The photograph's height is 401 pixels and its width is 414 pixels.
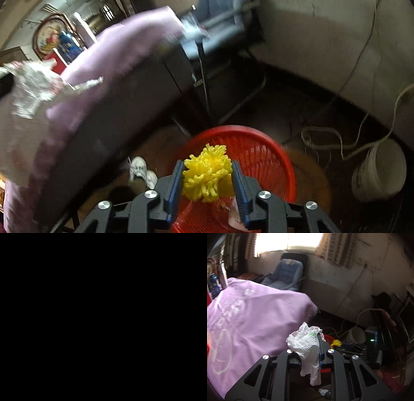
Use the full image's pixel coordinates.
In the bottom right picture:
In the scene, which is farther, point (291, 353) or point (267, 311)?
point (267, 311)

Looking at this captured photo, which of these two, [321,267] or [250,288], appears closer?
[250,288]

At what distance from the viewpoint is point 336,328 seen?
1185 mm

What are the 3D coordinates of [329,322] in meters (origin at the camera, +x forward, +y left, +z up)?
(1.251, -0.295, -0.110)

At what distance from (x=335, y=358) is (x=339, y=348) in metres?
0.192

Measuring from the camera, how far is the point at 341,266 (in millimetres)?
726

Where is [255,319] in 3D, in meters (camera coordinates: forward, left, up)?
(0.195, 0.163, -0.012)

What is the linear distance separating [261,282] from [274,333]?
103.6 cm

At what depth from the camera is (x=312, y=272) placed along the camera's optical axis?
89.7 cm

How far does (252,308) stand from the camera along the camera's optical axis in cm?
22.3

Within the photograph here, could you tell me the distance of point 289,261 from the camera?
76.3cm

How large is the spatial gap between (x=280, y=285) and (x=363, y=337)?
126.8 cm

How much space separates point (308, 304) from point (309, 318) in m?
0.052

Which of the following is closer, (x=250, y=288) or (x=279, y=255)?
(x=250, y=288)

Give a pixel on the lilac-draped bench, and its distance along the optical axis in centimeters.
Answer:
(252,313), 20.9 centimeters

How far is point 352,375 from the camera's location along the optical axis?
0.161 ft

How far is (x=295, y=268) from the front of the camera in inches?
30.80

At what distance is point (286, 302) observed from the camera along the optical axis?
0.831 ft
